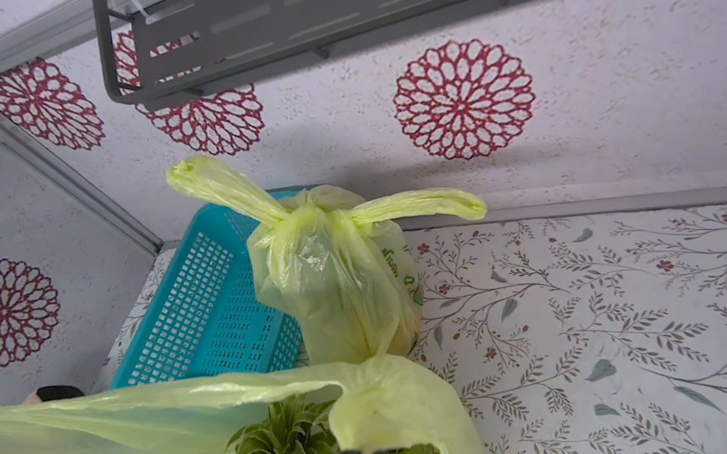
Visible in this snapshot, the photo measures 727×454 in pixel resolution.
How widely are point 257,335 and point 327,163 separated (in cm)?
28.5

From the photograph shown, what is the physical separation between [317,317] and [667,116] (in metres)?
0.460

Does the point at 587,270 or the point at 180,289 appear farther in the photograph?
the point at 180,289

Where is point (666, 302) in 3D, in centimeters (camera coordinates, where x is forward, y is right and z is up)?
(44.6, 34.1, -8.1)

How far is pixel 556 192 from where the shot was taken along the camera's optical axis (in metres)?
0.588

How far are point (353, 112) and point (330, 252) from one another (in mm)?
239

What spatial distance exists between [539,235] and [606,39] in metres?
0.232

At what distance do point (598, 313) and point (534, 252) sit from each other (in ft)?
0.353

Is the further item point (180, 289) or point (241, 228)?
point (241, 228)

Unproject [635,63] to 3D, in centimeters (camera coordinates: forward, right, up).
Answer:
(44.1, 29.4, 16.4)

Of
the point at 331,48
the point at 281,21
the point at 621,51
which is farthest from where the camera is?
the point at 621,51

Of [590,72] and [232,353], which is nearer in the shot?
[590,72]

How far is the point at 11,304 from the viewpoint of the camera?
2.276 ft

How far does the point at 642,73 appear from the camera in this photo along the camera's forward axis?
447 mm

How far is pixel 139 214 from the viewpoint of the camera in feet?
2.825

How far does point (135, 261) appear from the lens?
905 mm

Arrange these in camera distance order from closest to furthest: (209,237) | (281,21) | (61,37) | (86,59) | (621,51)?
(281,21) < (621,51) < (61,37) < (86,59) < (209,237)

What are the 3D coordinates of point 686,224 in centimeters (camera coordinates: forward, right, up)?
(48.6, 39.2, 0.2)

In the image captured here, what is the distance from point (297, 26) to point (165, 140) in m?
0.391

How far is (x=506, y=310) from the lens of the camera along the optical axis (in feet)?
1.679

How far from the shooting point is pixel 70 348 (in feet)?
2.527

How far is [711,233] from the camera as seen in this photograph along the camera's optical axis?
46.9 centimetres

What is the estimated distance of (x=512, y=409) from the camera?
0.445 metres
